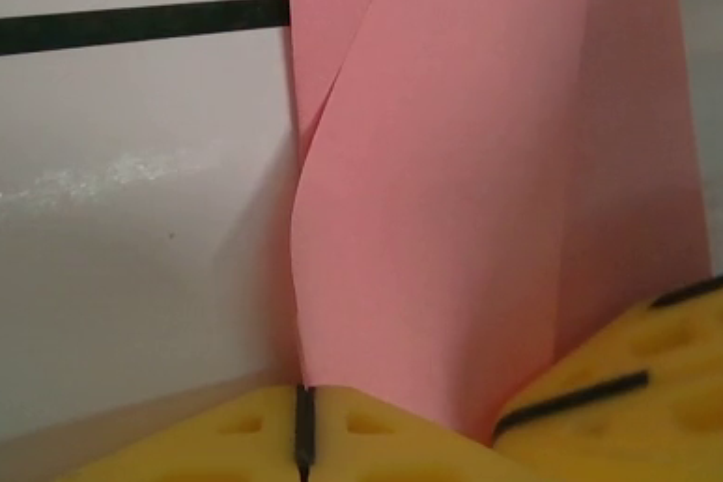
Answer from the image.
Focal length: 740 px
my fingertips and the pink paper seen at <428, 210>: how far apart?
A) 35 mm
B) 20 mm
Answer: A
